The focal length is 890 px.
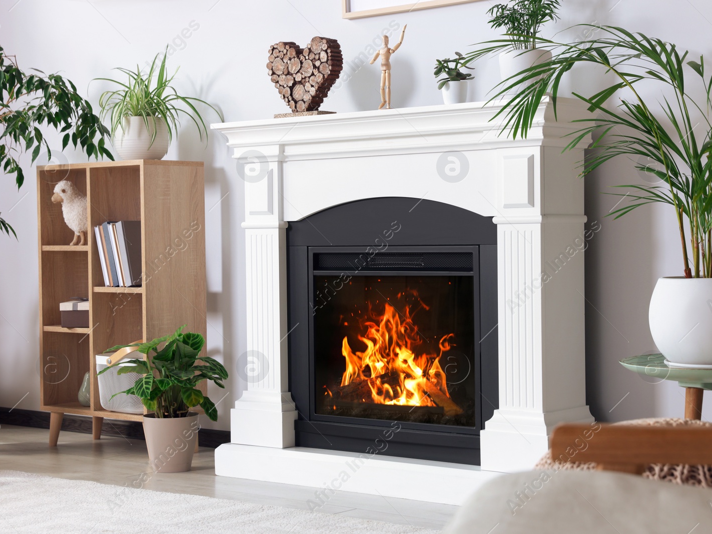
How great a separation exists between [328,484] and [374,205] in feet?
3.40

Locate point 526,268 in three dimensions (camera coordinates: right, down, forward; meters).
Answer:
(0.57, 0.00, 2.98)

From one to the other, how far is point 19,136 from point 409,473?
8.72ft

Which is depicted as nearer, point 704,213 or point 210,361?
point 704,213

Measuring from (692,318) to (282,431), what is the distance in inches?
65.3

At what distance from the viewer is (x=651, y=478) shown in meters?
0.95

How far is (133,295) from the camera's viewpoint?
14.0ft

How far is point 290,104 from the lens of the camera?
139 inches

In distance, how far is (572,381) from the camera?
10.1ft

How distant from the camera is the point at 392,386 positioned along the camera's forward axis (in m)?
3.38

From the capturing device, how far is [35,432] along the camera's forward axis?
4.58 metres

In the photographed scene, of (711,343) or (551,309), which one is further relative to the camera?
(551,309)

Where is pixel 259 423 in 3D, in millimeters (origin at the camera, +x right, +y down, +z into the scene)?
(-380, 619, 3532)

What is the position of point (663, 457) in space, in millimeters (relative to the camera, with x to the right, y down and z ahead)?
(325, 201, 946)

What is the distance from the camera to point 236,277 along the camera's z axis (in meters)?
4.02

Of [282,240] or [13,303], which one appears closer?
[282,240]

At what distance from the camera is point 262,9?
3.91 metres

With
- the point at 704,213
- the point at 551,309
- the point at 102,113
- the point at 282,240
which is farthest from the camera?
the point at 102,113

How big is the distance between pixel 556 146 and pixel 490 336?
2.24 ft

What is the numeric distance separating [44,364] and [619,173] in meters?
2.77

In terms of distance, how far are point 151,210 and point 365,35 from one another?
1.18 metres

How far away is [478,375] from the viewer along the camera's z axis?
3.14 meters

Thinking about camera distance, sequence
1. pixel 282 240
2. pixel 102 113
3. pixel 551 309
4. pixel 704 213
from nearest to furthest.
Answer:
pixel 704 213
pixel 551 309
pixel 282 240
pixel 102 113
